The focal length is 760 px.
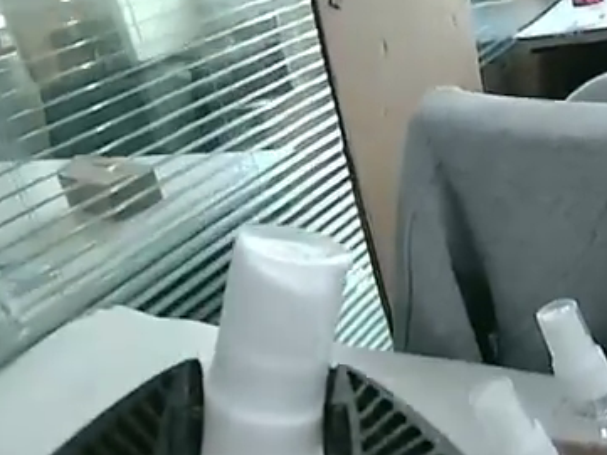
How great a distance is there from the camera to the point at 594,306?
0.528m

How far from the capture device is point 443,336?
62.1cm

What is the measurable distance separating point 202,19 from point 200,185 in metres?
0.222

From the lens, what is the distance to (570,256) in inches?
20.54

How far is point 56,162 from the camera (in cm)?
87.1

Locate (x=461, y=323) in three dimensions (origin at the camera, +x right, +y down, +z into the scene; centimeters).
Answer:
(12.6, 7.7, 60.3)

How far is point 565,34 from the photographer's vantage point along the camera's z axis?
5.085 feet

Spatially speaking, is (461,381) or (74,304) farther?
(74,304)

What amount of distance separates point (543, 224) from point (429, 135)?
4.20 inches

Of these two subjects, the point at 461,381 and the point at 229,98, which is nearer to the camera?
the point at 461,381

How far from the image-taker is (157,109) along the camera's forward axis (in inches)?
38.54

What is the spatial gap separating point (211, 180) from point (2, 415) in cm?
47.6

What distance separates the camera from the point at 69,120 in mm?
883

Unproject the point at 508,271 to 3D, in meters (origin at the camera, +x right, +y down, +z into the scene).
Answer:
(0.151, 0.032, 0.559)

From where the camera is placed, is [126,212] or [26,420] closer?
[26,420]

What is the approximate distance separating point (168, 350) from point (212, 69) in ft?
1.585

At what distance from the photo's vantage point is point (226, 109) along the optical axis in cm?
107.2

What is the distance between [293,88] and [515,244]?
27.20 inches

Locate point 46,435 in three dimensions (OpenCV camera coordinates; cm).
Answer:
(-21.0, 17.0, 61.0)

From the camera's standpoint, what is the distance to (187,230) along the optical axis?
1019mm

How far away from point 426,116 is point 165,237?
511mm
